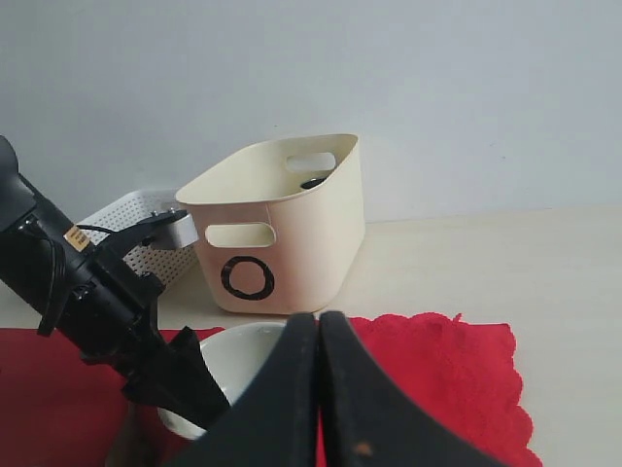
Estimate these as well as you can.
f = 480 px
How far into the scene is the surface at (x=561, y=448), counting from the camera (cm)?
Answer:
approximately 29.6 centimeters
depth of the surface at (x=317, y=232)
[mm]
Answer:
approximately 429 millimeters
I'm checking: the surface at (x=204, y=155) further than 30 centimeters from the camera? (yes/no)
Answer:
yes
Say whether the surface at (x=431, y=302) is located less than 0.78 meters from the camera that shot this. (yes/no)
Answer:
yes
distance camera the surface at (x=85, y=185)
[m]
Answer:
approximately 0.721 meters
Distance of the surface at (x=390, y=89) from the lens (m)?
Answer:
approximately 0.573 meters
